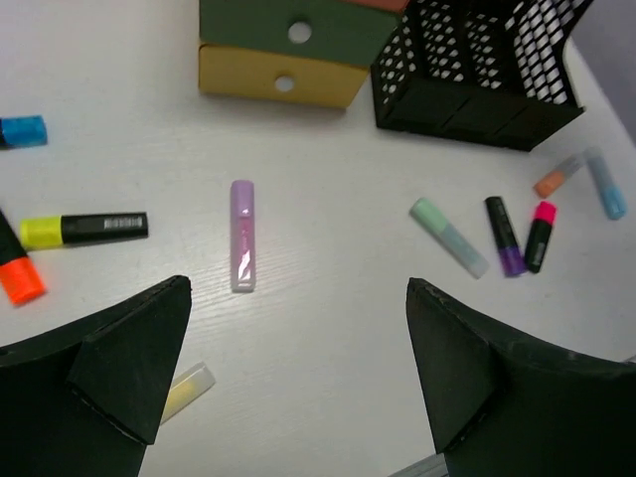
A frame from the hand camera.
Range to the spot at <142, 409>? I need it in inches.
The spot at <142, 409> sits about 4.3 inches away.
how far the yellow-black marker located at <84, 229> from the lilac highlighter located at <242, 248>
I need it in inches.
Straight line: 5.7 inches.
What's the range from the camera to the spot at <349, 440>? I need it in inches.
The depth is 14.6 inches.
